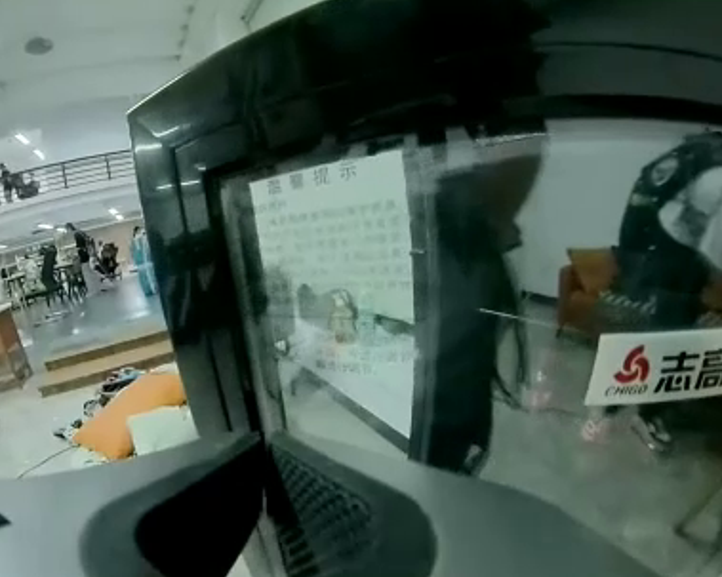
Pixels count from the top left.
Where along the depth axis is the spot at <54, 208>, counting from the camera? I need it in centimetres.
408.5 centimetres.
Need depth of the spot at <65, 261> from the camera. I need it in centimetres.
307.8 centimetres.
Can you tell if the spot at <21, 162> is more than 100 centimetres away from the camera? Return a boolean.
True
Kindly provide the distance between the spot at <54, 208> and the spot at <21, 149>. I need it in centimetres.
173.4 centimetres.
